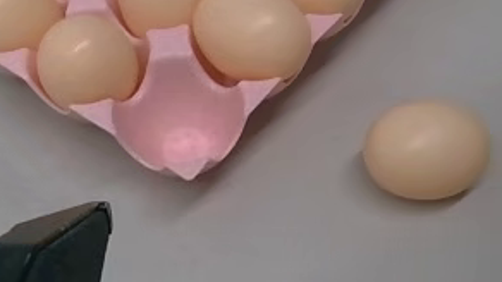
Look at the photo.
Prompt: How far should the jaws open to grab the egg at (428, 150) (inches)? Answer in a sentence.
Response: It measures about 1.8 inches.

Prompt: i need the depth for the egg at (428, 150)
Use inches. Tell me briefly.
Response: 9.6 inches.

